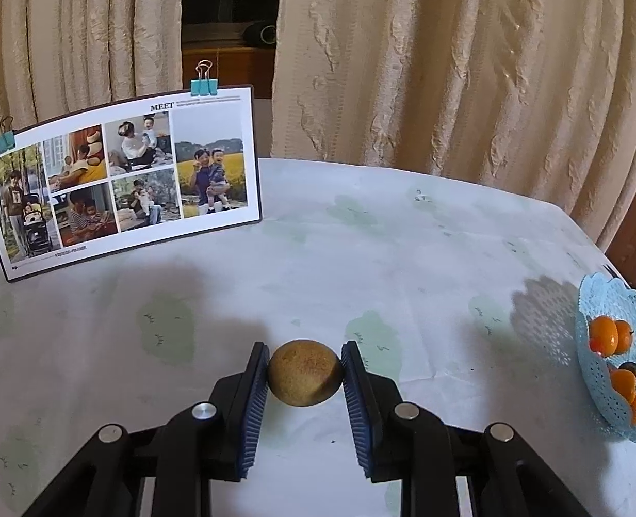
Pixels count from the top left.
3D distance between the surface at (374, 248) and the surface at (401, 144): 0.451 meters
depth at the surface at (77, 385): 0.158 meters
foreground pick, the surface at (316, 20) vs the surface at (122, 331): the surface at (122, 331)
